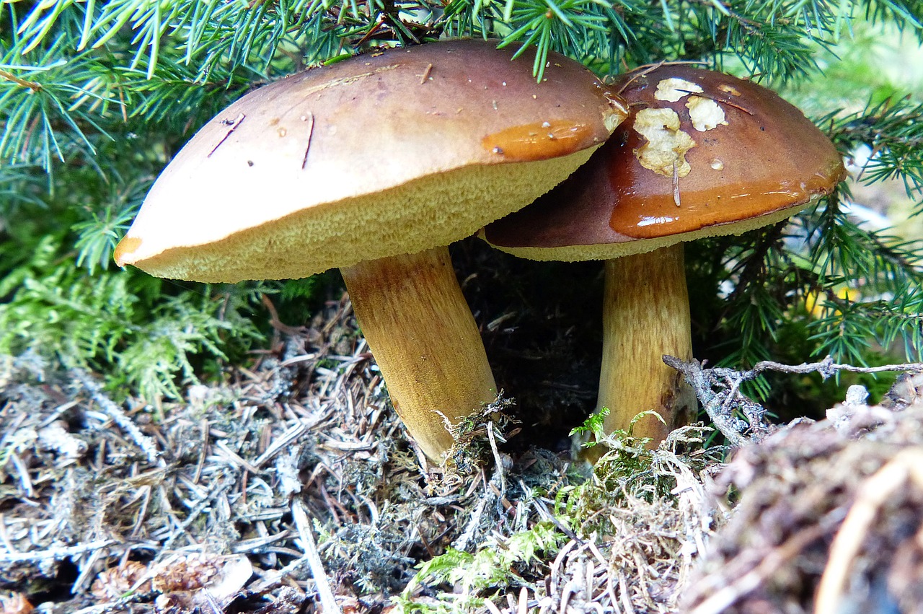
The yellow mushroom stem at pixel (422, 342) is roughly 2.3 cm across.
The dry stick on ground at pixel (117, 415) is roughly 0.4 cm across.
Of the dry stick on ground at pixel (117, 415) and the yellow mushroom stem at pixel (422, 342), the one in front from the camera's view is the yellow mushroom stem.
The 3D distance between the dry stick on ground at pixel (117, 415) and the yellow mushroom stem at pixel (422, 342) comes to 9.2 cm.
